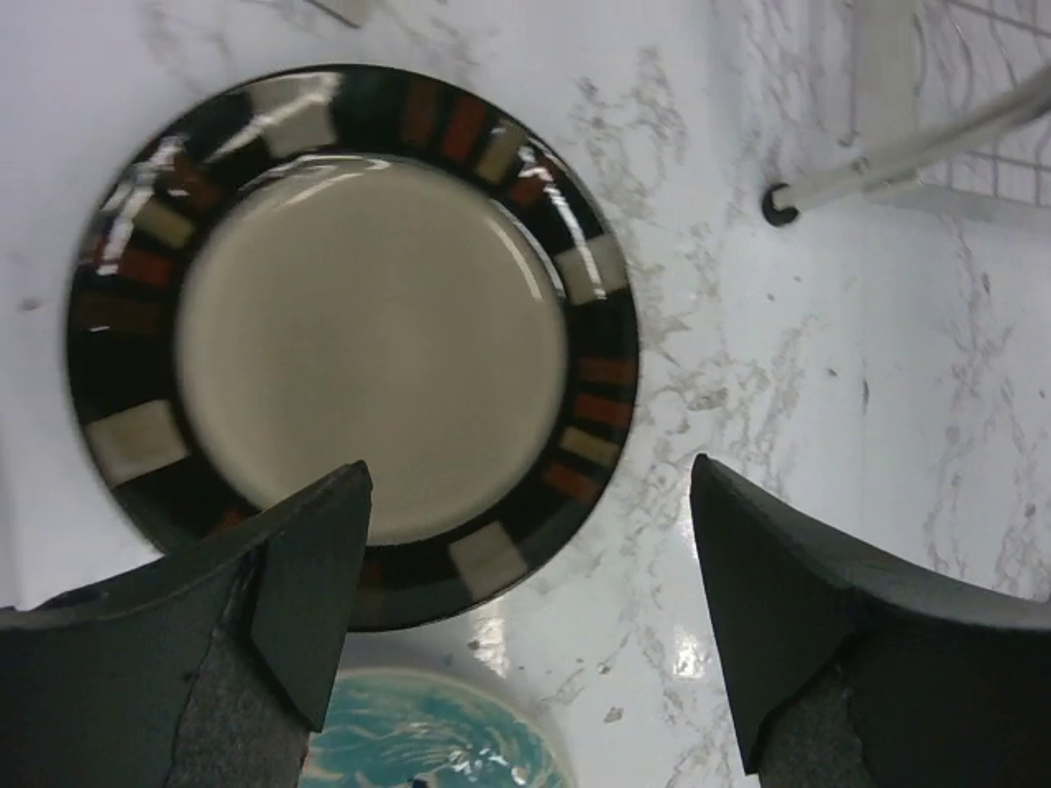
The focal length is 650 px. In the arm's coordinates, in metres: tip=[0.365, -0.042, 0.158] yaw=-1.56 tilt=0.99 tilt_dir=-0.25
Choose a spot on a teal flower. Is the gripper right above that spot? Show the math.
Teal flower: at (436, 747)
Going straight down, the gripper lands at: (418, 460)
Error right in the picture ≈ 0.009 m
Error up in the picture ≈ -0.123 m
Picture right, in the arm's axes = (cos(yaw), sin(yaw)) = (cos(-1.56), sin(-1.56)) = (0.011, -1.000)
Picture up, in the arm's axes = (-sin(yaw), cos(yaw)) = (1.000, 0.011)
Move = error right · picture right + error up · picture up = 0.009 · (0.011, -1.000) + (-0.123) · (1.000, 0.011) = (-0.123, -0.010) m
Goal = tip + move = (0.365, -0.042) + (-0.123, -0.010) = (0.242, -0.052) m
Distance to move = √((-0.123)² + (-0.010)²) = 0.123 m
Lined up (within 0.02 m)? 0.123 ≥ 0.02, so no
